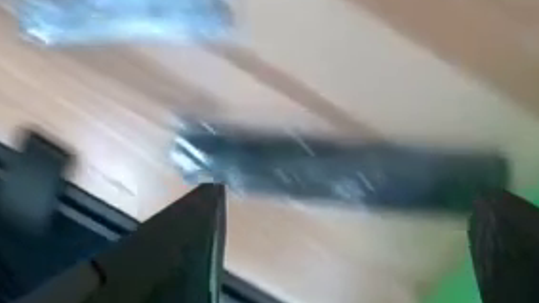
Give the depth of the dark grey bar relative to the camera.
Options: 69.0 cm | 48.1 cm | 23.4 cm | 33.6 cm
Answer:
23.4 cm
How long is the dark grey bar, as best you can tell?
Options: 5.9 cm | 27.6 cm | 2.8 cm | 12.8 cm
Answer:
12.8 cm
